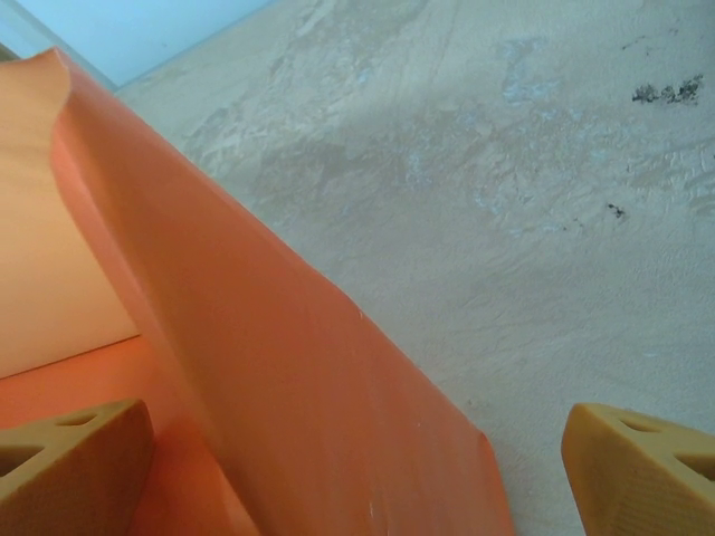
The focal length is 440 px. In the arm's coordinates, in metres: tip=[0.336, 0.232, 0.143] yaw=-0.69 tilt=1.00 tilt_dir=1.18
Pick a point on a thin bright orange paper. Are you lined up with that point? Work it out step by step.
Thin bright orange paper: at (264, 395)
Going straight down, the gripper lands at: (472, 454)
Gap right in the image: about -0.007 m
Gap up in the image: about 0.002 m
Image right, in the arm's axes = (cos(yaw), sin(yaw)) = (cos(-0.69), sin(-0.69)) = (0.771, -0.637)
Image up, in the arm's axes = (-sin(yaw), cos(yaw)) = (0.637, 0.771)
Move = gap right * image right + gap up * image up = -0.007 * (0.771, -0.637) + 0.002 * (0.637, 0.771) = (-0.004, 0.006) m
Goal = tip + move = (0.336, 0.232) + (-0.004, 0.006) = (0.332, 0.238) m
Length of the move = sqrt((-0.004)^2 + 0.006^2) = 0.007 m
Lined up (within 0.02 m)? 0.007 < 0.02, so yes
